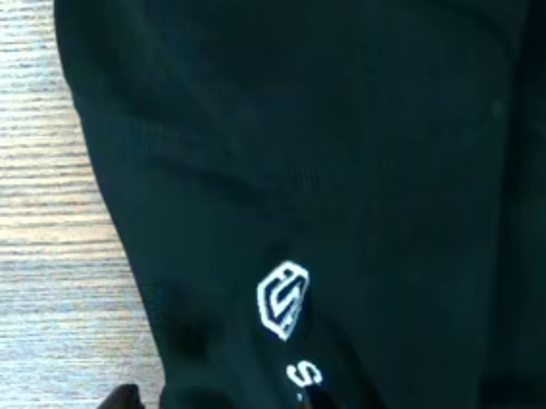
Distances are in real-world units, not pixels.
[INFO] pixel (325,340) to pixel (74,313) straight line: 82 millimeters
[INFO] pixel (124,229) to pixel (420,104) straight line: 82 millimeters
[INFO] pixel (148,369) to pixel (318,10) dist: 121 millimeters
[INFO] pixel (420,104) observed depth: 150 millimeters
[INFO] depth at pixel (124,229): 166 millimeters
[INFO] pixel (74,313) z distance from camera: 191 millimeters
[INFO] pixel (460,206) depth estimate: 156 millimeters
